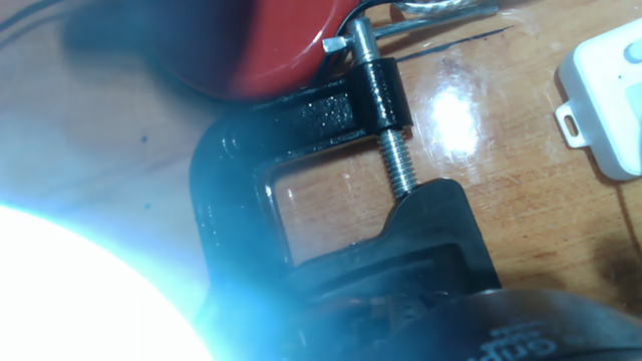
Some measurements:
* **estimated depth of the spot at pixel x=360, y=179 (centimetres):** 27
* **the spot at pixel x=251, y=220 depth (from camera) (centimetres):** 26
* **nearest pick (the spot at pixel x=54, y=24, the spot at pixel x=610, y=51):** spot at pixel x=610, y=51
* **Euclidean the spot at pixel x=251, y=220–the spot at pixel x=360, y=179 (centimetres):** 7
